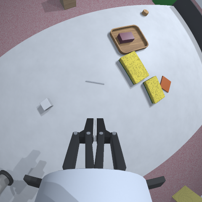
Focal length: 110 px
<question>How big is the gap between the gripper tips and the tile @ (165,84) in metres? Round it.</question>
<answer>0.42</answer>
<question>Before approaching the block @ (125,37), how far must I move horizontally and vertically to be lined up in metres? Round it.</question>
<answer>0.12 to the right; 0.17 up</answer>
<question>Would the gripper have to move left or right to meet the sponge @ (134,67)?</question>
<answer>right</answer>
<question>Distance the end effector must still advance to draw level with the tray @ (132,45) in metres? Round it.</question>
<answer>0.33</answer>
